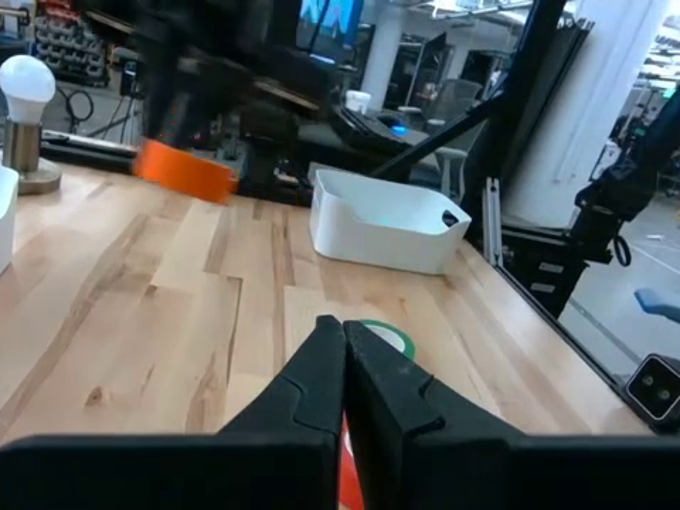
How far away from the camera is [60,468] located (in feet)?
0.11

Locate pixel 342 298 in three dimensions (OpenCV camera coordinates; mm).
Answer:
(1, 47, 507)

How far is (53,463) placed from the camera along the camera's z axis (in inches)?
1.31

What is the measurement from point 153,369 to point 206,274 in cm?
15.9

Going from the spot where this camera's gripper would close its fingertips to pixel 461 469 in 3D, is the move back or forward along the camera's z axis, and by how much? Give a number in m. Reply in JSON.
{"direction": "back", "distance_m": 0.064}

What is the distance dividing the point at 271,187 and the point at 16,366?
1.615ft

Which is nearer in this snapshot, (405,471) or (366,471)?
(405,471)

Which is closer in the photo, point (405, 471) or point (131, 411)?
point (405, 471)

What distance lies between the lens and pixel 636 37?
128.05 inches

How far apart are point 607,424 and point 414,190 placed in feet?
1.29

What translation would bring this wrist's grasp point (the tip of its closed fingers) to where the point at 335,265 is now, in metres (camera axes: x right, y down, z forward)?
(-0.008, -0.007, 0.469)

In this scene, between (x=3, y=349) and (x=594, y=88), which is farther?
(x=594, y=88)

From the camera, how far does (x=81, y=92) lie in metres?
3.60

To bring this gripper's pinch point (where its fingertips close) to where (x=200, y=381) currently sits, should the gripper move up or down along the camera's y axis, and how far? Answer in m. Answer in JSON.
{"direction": "down", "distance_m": 0.074}

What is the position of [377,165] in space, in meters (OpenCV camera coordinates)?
(0.075, -0.187, 0.964)

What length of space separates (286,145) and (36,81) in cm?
36.1

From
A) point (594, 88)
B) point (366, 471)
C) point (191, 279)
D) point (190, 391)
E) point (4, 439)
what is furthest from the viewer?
point (594, 88)

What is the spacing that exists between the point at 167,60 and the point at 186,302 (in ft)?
0.73

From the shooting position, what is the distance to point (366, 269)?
588 millimetres

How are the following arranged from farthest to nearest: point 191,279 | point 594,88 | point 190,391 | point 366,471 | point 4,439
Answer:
point 594,88, point 191,279, point 190,391, point 4,439, point 366,471

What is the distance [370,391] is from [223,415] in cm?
26.3

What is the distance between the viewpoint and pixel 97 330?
13.72 inches

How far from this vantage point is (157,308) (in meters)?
0.40

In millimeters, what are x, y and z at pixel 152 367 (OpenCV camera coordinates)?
(-141, 84, 331)

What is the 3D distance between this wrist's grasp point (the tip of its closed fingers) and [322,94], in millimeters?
247

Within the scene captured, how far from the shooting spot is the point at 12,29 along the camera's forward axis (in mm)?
3321

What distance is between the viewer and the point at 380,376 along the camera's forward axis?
0.252ft
